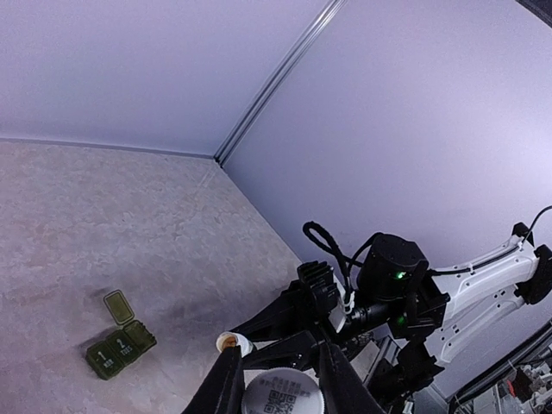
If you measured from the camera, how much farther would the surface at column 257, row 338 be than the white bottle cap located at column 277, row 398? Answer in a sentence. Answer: Depth difference is 21.7 cm.
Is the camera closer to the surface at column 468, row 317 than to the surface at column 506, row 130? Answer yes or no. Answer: Yes
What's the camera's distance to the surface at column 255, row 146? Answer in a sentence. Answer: That's 92.5 cm.
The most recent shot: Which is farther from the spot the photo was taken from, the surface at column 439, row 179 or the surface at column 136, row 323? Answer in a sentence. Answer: It's the surface at column 439, row 179.
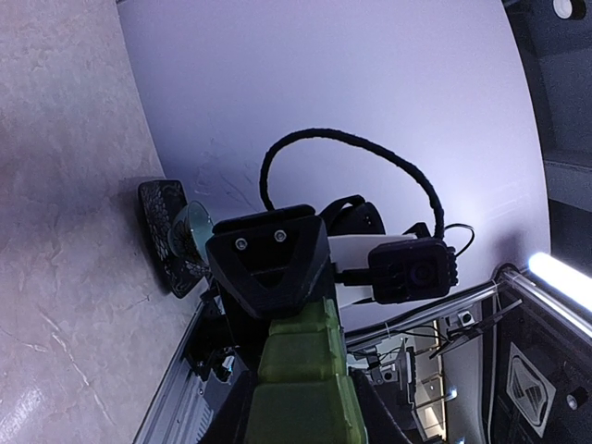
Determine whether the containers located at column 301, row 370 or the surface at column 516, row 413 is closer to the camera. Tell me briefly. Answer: Going with the containers located at column 301, row 370.
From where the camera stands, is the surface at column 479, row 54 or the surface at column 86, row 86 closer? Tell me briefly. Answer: Going with the surface at column 86, row 86.
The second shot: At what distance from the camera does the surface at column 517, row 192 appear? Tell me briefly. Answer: 74.3 cm.
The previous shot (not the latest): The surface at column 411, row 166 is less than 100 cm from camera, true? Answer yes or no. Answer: Yes
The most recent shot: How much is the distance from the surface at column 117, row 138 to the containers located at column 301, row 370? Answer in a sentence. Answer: That's roughly 51.3 cm.
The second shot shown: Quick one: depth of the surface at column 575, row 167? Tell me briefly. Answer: Roughly 180.9 cm from the viewpoint.
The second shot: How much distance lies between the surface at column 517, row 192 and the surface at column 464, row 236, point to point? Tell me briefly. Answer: Somewhere around 20.4 cm.
